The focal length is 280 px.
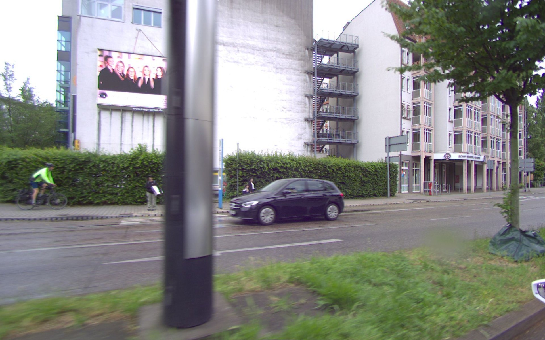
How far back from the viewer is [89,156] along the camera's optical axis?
13715mm

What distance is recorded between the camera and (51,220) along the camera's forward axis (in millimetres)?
9646

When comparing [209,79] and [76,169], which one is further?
[76,169]

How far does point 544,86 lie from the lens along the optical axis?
5060 millimetres

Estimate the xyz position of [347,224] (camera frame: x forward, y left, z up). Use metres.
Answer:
(8.64, -2.25, -1.55)

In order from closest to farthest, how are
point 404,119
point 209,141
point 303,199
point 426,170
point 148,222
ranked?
point 209,141 < point 303,199 < point 148,222 < point 404,119 < point 426,170

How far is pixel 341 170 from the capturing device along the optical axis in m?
20.6

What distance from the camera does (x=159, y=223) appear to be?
15.1 m

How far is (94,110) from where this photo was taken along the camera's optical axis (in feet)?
92.8

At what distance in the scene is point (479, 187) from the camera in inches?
1357

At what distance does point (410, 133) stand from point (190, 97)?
32730mm

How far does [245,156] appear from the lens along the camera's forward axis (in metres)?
16.7

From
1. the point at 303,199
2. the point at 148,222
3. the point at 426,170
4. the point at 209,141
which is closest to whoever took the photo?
the point at 209,141

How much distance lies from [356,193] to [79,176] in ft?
58.4

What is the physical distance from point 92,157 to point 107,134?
17.3m

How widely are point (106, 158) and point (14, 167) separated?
4574mm

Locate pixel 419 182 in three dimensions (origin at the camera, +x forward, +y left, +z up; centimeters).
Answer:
(2992, -1549, -112)

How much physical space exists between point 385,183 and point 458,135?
17.3m

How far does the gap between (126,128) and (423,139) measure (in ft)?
103

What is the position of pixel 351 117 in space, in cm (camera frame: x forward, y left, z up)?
(3565, -977, 674)

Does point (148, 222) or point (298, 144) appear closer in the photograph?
point (148, 222)

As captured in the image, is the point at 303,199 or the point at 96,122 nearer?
the point at 303,199

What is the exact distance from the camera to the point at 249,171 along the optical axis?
17016mm
